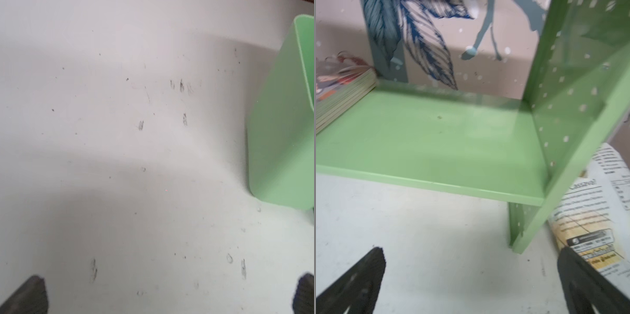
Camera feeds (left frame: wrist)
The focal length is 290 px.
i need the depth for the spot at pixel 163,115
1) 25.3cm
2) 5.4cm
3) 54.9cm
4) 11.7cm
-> 1
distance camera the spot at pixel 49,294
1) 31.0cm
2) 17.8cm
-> 2
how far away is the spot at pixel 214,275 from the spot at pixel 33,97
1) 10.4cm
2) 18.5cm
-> 2
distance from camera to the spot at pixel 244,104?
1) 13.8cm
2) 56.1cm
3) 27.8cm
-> 3
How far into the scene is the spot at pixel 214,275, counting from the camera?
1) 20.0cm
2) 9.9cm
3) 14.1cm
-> 1
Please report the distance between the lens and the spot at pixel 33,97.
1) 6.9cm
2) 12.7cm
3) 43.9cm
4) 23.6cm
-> 4
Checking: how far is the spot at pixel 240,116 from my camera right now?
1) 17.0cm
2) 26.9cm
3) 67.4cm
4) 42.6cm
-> 2
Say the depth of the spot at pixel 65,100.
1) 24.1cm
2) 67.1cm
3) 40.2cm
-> 1
